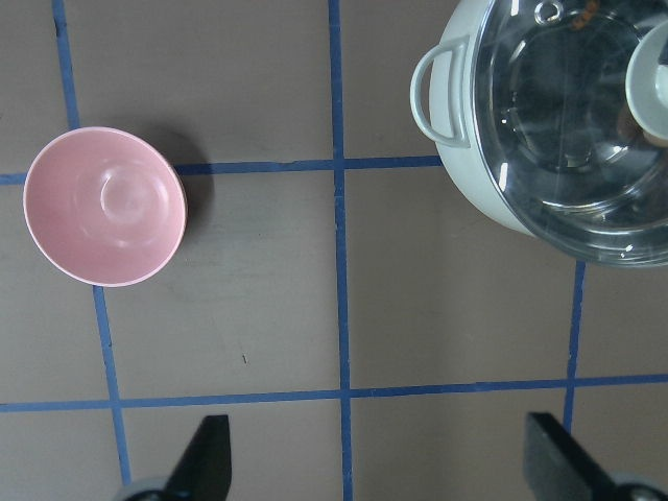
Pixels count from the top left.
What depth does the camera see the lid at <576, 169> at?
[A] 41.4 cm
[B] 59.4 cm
A
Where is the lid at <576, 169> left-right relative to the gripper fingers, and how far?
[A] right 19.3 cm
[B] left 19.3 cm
A
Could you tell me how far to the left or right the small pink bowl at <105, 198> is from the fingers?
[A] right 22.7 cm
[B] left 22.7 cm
B
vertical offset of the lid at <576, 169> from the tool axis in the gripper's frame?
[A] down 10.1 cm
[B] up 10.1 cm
B
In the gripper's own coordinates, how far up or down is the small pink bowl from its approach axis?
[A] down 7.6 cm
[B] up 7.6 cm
B
